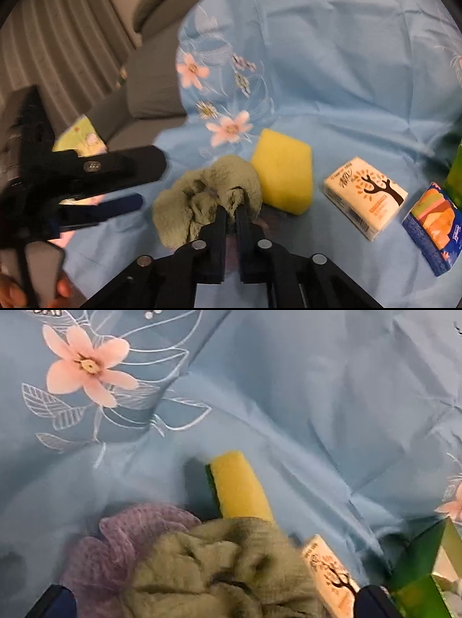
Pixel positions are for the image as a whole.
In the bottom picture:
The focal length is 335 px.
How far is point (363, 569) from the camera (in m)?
0.333
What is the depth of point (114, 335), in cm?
31.2
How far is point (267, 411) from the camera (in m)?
0.363
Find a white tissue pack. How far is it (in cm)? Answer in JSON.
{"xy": [331, 578], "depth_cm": 25.8}
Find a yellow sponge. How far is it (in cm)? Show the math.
Location: (240, 486)
Endpoints: (216, 498), (260, 484)
Size in the image = √((260 − 216)² + (498 − 484)²) = 46 px
True size ≈ 3.1 cm
Distance from the camera = focal length × true size / size in the image = 335 × 3.1 / 46 = 22.6 cm
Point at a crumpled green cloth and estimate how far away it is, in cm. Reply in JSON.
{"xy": [213, 573], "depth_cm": 14.5}
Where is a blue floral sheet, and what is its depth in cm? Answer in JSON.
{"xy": [273, 355], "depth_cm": 32.3}
